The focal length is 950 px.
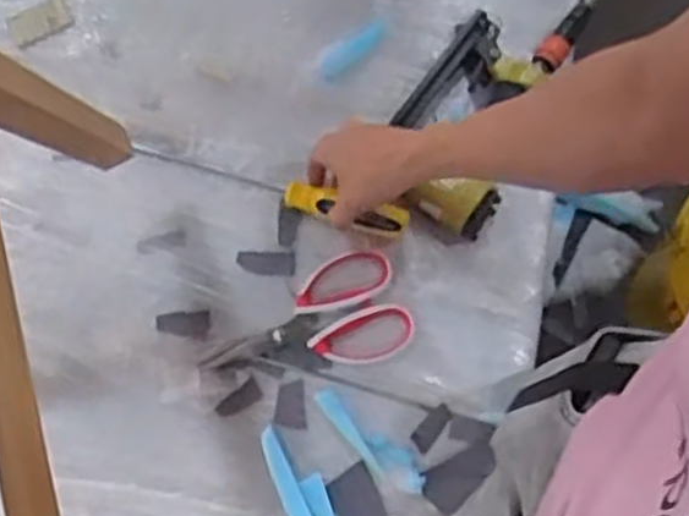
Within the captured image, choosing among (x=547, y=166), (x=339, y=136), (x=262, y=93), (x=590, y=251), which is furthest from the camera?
(x=590, y=251)

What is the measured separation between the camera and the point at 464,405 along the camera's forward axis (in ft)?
2.76

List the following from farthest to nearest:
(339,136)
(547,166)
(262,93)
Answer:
(262,93) > (339,136) > (547,166)

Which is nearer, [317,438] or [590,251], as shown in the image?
[317,438]

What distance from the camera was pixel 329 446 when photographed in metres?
0.83

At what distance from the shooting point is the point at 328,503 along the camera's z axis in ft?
2.66

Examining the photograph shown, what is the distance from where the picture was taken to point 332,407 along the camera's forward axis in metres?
0.84

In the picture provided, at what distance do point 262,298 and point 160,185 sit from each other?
0.479 feet

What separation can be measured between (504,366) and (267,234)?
24.5cm

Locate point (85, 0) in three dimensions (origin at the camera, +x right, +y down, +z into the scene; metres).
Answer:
(-0.257, -0.255, 0.927)

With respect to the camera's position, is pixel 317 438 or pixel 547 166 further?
pixel 317 438

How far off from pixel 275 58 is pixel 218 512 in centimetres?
42.9

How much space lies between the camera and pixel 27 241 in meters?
0.87

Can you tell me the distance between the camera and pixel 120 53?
0.92 m

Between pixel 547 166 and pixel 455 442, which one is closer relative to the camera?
pixel 547 166

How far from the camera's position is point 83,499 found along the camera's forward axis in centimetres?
79.6

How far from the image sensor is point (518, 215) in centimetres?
88.3

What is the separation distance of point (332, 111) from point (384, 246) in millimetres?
142

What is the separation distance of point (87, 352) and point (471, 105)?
42.2 centimetres

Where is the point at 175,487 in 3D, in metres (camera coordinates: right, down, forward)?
(-0.145, 0.197, 0.807)

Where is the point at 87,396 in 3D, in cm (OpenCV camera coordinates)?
(-22.5, 12.2, 81.7)

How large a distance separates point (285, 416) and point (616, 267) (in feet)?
2.73

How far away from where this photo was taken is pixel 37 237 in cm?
86.8
